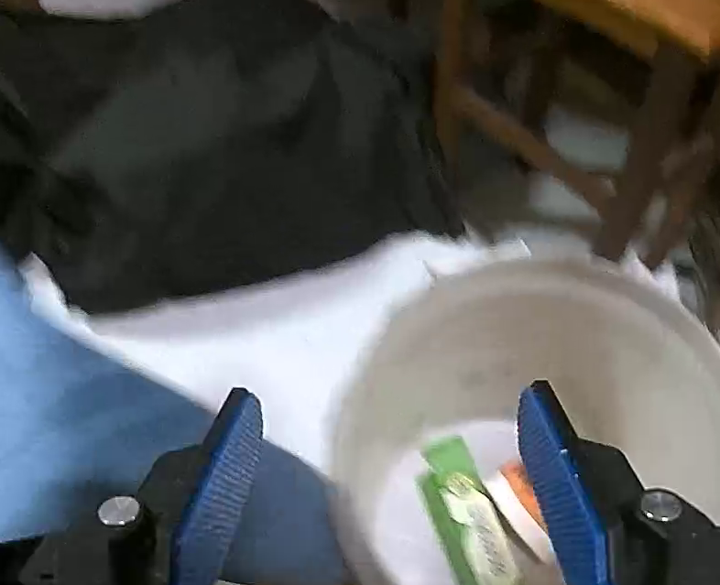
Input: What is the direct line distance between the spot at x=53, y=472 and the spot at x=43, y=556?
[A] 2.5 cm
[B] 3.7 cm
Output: [A]
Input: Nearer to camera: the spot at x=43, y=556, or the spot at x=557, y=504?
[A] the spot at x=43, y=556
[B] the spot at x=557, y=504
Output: [A]
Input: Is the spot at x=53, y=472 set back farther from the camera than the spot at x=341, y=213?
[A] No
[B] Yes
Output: [A]
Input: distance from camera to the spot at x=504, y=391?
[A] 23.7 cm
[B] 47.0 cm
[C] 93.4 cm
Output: [B]
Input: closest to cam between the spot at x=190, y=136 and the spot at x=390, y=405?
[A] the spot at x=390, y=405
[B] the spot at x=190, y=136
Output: [A]
